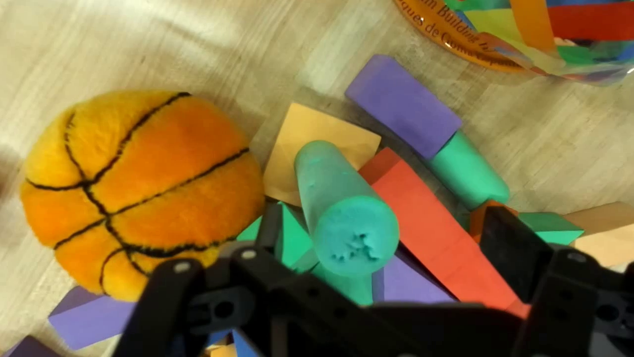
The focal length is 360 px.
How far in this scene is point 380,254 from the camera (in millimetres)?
162

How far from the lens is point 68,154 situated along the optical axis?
0.185m

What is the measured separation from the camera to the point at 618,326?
0.366 ft

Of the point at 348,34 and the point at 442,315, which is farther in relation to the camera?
the point at 348,34

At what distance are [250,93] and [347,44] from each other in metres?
0.084

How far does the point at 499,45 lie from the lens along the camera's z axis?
22.3cm

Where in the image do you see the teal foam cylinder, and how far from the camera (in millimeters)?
[342,210], 155 millimeters

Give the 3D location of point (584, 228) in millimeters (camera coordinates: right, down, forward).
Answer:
(229, 42, 313)

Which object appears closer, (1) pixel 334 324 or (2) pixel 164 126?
(1) pixel 334 324

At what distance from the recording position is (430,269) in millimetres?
258

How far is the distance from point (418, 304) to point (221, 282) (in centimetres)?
5.7

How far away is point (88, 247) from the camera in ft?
0.642

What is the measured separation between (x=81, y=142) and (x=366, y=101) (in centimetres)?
17.5

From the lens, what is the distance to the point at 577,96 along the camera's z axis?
1.009 feet

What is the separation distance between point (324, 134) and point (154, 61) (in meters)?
0.136

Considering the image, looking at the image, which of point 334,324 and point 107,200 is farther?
point 107,200

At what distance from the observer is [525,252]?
0.422 feet

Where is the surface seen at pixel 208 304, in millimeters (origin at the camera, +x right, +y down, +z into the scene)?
(-33, 37, 108)
